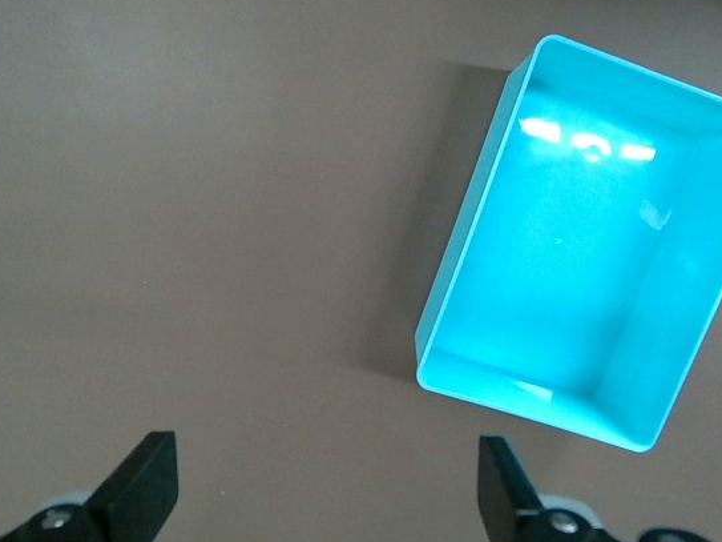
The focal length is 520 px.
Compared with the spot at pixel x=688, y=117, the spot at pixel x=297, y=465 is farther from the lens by 11.0 cm.
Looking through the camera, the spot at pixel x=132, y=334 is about 55.0 cm away.
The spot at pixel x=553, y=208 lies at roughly 53.7 cm from the camera.
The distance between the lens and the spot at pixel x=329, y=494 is 59.4 cm.
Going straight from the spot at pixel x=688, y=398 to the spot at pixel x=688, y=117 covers 31.6 cm.
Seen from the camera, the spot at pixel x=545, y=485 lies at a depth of 59.9 cm.
